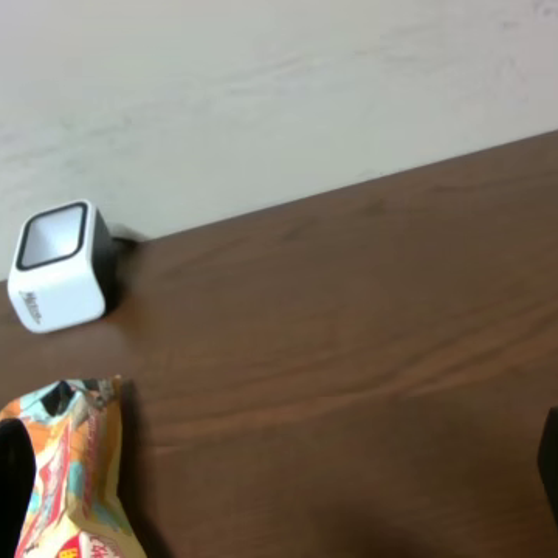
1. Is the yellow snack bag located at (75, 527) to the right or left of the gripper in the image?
left
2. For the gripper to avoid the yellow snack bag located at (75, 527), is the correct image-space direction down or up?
up
